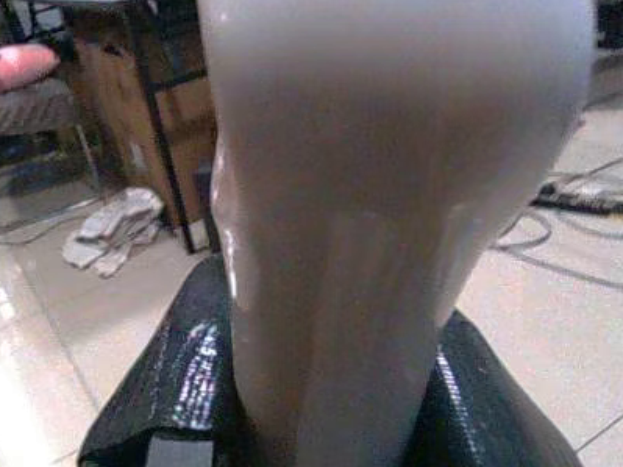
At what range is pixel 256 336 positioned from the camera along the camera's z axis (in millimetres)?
57

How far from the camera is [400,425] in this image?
0.062 m

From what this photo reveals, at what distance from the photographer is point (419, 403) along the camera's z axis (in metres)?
0.063

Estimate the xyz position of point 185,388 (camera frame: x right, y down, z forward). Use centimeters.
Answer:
(-1.2, 1.5, 5.9)

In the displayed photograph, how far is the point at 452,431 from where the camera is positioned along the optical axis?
0.062 meters

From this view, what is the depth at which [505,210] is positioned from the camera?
0.059 m

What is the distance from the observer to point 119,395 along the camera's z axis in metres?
0.077

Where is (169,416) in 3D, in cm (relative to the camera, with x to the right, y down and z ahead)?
(-1.3, 1.7, 5.7)

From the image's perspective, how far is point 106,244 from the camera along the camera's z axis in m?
1.605

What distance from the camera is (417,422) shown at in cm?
6.5

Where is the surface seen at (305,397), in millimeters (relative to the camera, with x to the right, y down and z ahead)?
(-1, 15, 57)

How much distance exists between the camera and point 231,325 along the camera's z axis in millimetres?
61
